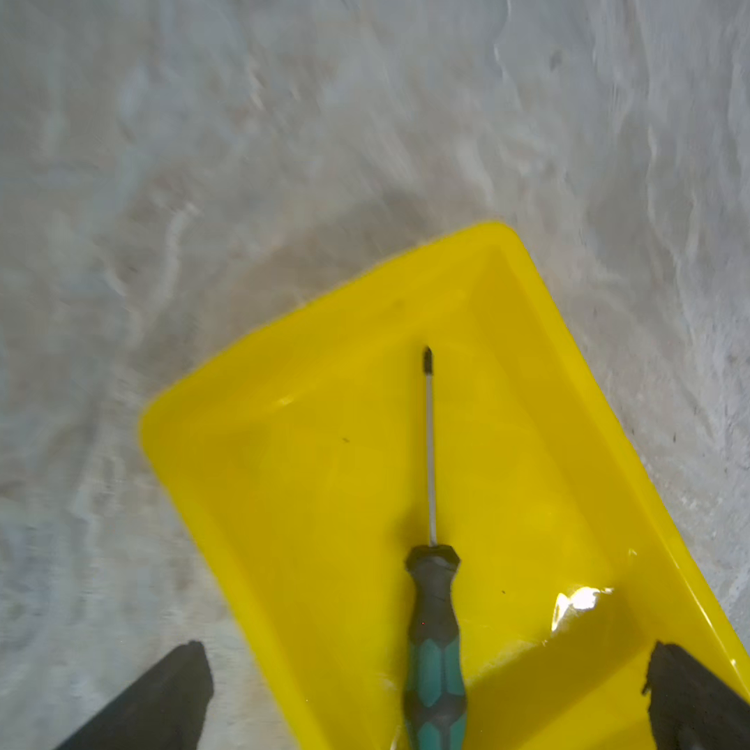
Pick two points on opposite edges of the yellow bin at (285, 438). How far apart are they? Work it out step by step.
True size ≈ 18.7 cm
Edges: (260, 668), (638, 460)
Apparent size = √((638 - 260)² + (668 - 460)²) = 431 px
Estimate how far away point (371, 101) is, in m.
0.28
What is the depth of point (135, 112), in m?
0.26
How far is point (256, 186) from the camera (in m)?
0.26
